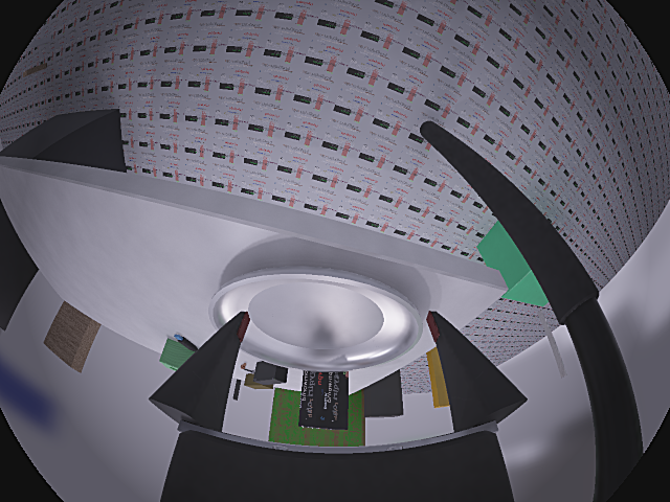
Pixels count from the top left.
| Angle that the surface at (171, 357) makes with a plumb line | 0° |
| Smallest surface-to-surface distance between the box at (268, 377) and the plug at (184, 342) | 11.0 cm |
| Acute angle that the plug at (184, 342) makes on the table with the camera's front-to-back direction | 12° |
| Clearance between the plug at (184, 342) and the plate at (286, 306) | 14.1 cm |
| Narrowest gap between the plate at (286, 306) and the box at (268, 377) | 3.3 cm |
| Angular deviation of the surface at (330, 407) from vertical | 0° |
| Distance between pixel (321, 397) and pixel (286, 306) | 16.5 cm |
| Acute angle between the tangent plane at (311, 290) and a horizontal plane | 0° |
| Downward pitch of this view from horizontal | 46° |
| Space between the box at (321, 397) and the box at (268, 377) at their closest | 2.5 cm |
